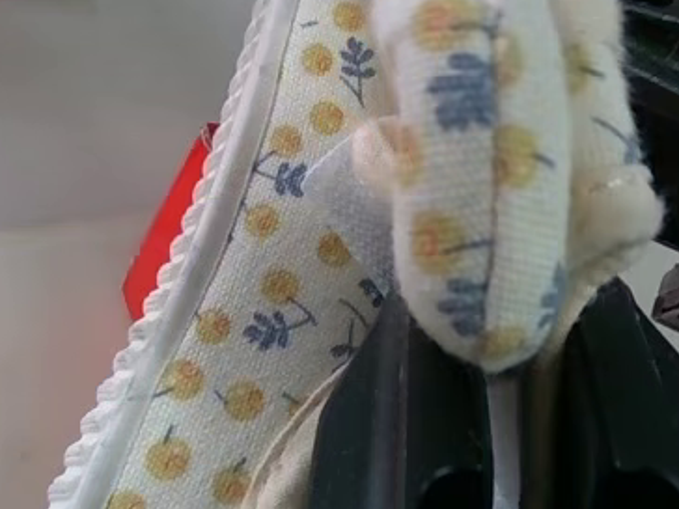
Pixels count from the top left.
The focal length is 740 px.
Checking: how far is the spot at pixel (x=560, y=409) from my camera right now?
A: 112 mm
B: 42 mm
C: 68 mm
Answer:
C
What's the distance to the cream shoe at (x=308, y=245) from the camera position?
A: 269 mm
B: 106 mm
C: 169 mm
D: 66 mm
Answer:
B
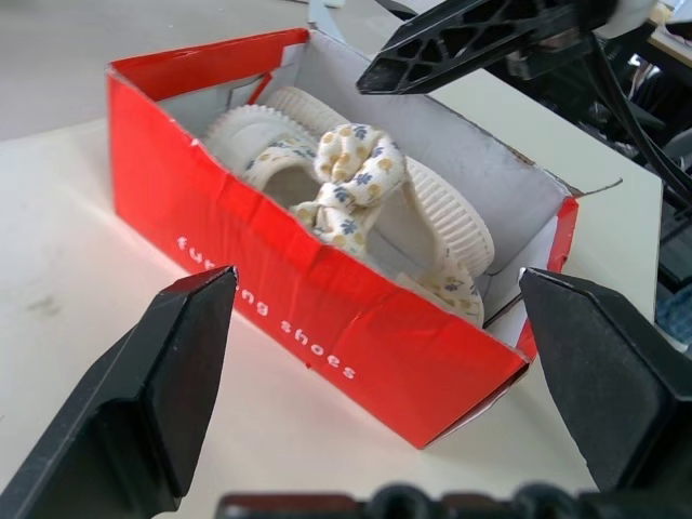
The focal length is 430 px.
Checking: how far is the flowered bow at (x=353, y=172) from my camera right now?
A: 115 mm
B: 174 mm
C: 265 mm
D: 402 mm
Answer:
B
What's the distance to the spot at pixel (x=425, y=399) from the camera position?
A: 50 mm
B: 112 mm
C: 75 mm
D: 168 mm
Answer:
D
